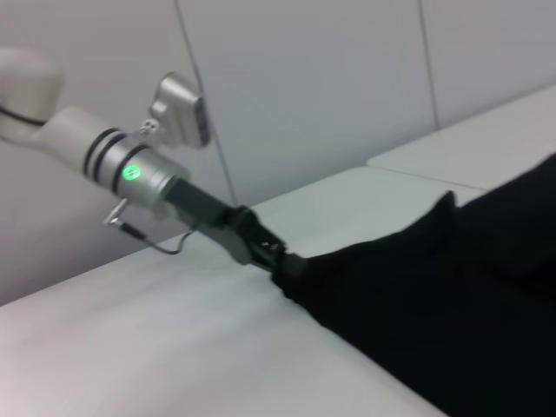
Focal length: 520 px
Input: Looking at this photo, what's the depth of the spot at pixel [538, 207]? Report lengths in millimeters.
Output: 519mm.
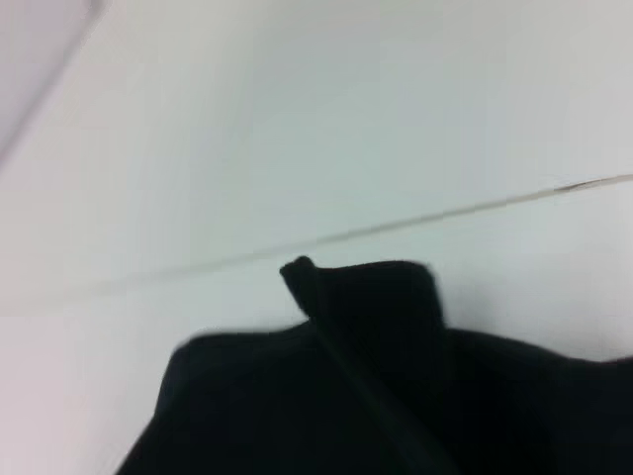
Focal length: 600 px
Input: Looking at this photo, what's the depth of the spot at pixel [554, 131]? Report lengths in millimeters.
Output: 343mm.
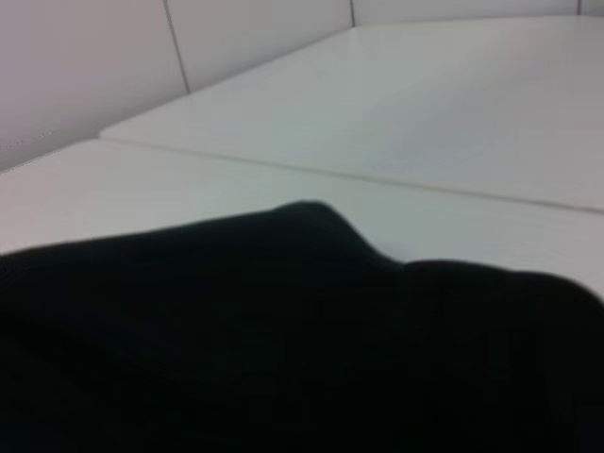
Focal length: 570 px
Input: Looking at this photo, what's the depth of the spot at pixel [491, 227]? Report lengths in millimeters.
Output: 348mm.
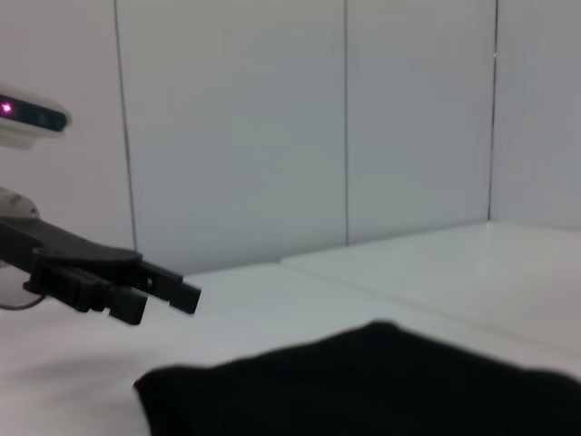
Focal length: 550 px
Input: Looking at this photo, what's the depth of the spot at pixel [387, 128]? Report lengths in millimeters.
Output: 1026mm.
